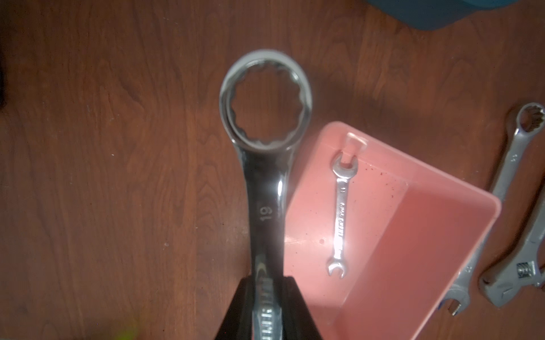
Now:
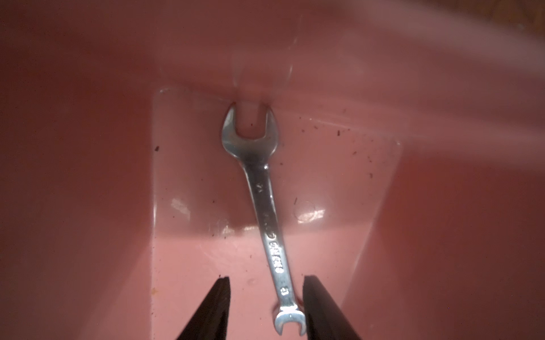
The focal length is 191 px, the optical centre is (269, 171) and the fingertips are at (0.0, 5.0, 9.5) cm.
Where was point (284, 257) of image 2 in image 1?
[341, 228]
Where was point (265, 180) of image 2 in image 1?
[346, 187]
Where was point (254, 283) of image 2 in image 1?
[322, 242]
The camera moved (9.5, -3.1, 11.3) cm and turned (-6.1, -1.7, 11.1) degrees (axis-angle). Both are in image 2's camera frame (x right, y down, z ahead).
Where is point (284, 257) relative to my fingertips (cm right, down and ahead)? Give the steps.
Same point in image 1: (341, 228)
Lens distortion: small
Without the rotation = (341, 228) rotated by (6.1, 1.7, -11.1) degrees = (354, 192)
Shift in x = 354 − 284 = 70 px
Pixels from centre = 354 − 269 = 85 px
Depth = (focal length × move right − pixels from centre × move ahead) ÷ shift = (191 × 9.5 − 85 × 11.3) ÷ 70 = (1814.5 − 960.5) ÷ 70 = 854 ÷ 70 = 12.2 cm
Right of the camera ≈ 0.9 cm
Down from the camera ≈ 5.1 cm
From the fingertips = (right, down, depth) − fingertips = (0.9, 5.1, 12.2) − (0.0, 5.0, 9.5) = (0.9, 0.1, 2.7) cm
Between the fingers? no
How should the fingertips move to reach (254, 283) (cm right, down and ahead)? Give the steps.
Same point in image 1: (322, 242)
Lens distortion: small
Without the rotation = (322, 242) rotated by (6.1, 1.7, -11.1) degrees = (337, 209)
Shift in x = 337 − 254 = 83 px
Pixels from centre = 337 − 269 = 68 px
Depth = (focal length × move right − pixels from centre × move ahead) ÷ shift = (191 × 9.5 − 68 × 11.3) ÷ 83 = (1814.5 − 768.4) ÷ 83 = 1046.1 ÷ 83 = 12.6 cm
Right of the camera ≈ -1.0 cm
Down from the camera ≈ 7.0 cm
From the fingertips = (right, down, depth) − fingertips = (-1.0, 7.0, 12.6) − (0.0, 5.0, 9.5) = (-1.0, 2.0, 3.1) cm
Between the fingers? no
